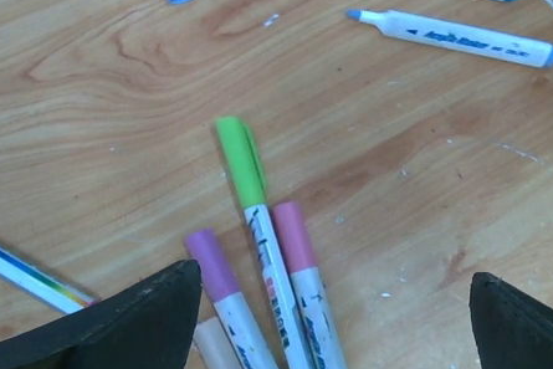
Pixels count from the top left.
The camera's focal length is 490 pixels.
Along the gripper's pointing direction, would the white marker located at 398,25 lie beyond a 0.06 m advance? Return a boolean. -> true
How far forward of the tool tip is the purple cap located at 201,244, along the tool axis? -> The forward distance from the fingertips along the tool axis to the purple cap located at 201,244 is 1.5 in.
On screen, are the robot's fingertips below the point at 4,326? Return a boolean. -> False.
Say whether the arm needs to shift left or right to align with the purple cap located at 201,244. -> Measured against the claw, the purple cap located at 201,244 lies left.
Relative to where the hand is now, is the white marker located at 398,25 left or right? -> The white marker located at 398,25 lies to the gripper's right.
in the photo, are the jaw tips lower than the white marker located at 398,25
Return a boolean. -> True.
